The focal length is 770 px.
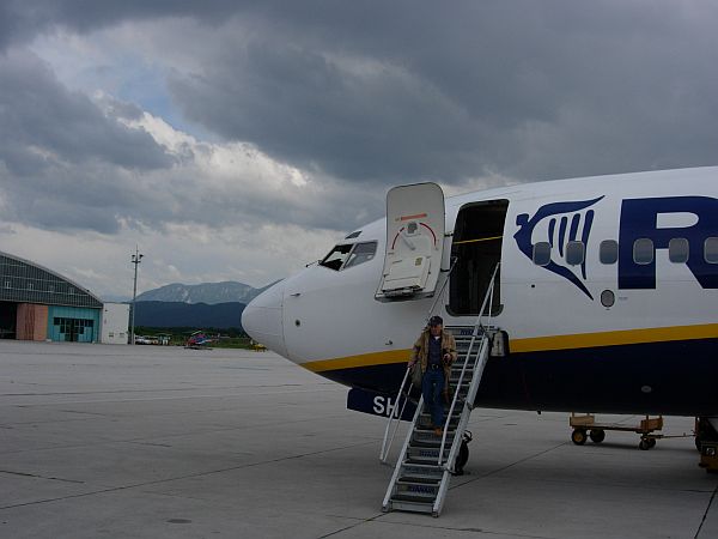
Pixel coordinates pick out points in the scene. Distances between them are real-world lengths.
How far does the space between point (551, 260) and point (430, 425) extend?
11.1ft

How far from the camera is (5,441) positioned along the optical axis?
16656 millimetres

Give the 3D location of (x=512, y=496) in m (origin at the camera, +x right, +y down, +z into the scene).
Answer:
(2.48, 3.65, 12.38)

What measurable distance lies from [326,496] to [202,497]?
1.89 metres

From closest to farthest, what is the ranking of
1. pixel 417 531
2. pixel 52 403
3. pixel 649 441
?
pixel 417 531, pixel 649 441, pixel 52 403

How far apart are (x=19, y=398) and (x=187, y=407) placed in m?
5.74

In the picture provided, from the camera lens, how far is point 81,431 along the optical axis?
18828 millimetres

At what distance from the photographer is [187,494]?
11758mm

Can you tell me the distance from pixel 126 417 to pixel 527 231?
1441cm

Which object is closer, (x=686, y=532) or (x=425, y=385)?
(x=686, y=532)

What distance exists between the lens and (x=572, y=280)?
12.5m

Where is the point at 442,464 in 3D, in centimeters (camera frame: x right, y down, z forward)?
(121, 284, 1123)

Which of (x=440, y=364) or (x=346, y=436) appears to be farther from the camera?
(x=346, y=436)

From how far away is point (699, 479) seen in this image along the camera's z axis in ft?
49.0

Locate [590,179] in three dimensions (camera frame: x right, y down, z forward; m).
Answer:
(4.13, -1.61, 13.70)

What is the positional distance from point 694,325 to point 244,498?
7.31 meters

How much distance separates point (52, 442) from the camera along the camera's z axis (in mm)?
16781

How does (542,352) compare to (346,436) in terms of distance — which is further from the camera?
(346,436)

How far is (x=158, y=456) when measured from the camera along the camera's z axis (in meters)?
15.4

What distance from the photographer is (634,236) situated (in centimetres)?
1227

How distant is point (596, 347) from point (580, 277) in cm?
116

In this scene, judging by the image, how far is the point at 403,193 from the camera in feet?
45.2

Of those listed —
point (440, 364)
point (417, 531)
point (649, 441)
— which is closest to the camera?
point (417, 531)
